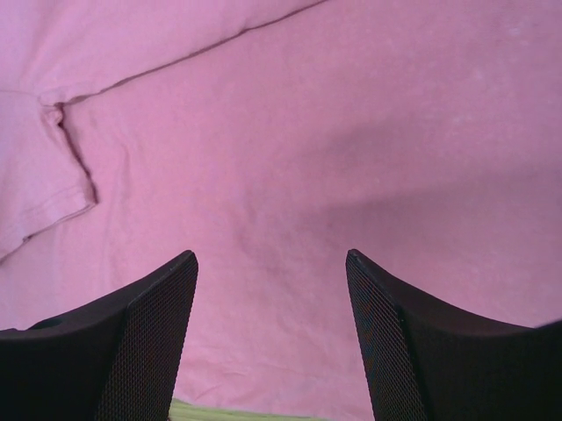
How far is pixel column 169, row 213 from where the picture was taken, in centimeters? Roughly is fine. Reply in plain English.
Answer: From where the picture was taken, pixel column 169, row 213 is about 27cm away.
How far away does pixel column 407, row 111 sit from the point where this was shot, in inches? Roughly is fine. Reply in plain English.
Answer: The distance from the camera to pixel column 407, row 111 is 7in.
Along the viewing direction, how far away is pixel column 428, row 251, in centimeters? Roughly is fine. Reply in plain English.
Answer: Seen from the camera, pixel column 428, row 251 lies at a depth of 20cm.
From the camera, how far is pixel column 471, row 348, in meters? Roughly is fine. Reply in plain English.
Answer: The camera is separated from pixel column 471, row 348 by 0.05m.
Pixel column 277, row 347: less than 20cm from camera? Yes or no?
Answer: no
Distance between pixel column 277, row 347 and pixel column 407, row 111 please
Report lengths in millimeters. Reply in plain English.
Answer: The actual distance between pixel column 277, row 347 and pixel column 407, row 111 is close to 190mm.
